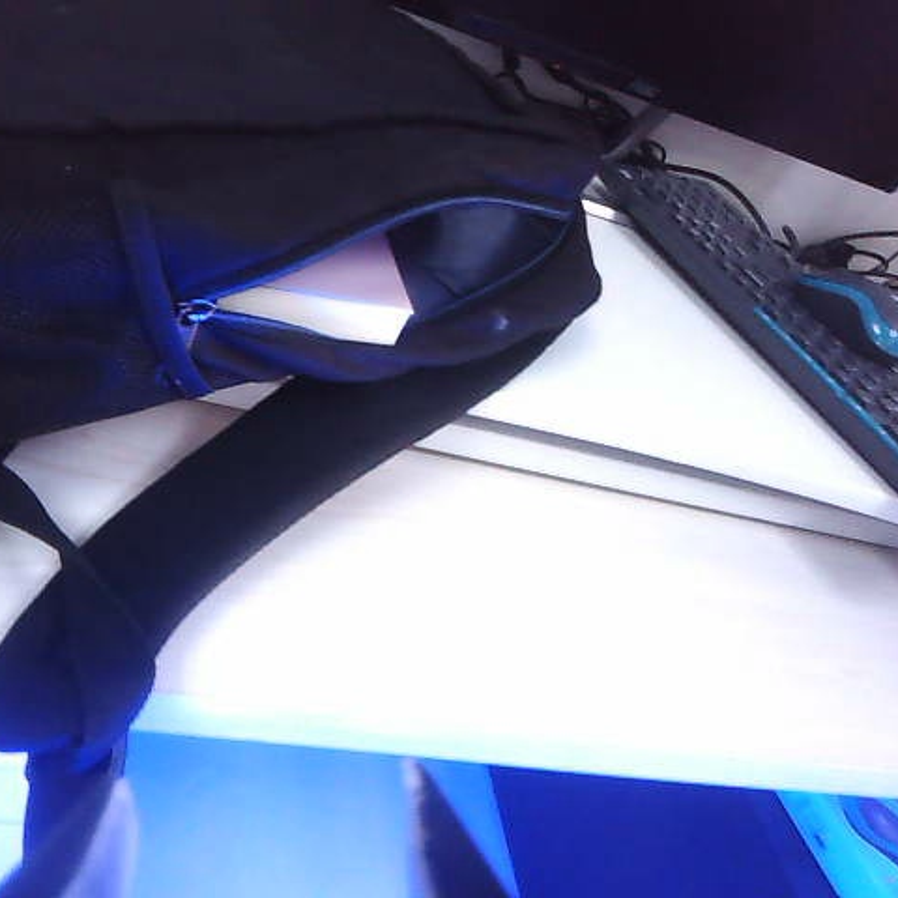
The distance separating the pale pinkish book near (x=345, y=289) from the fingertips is 27.9 centimeters.
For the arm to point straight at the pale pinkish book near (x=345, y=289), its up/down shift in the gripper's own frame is 3.2 centimeters down.
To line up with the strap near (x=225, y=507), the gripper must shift left.
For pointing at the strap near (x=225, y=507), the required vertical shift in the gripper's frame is down.
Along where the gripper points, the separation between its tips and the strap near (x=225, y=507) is 22.5 centimeters.
